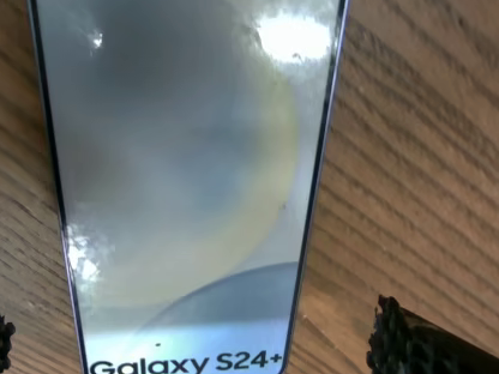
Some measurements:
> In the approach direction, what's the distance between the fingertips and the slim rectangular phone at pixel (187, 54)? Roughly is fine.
3 cm
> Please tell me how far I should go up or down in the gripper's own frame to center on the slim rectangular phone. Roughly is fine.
6 cm up
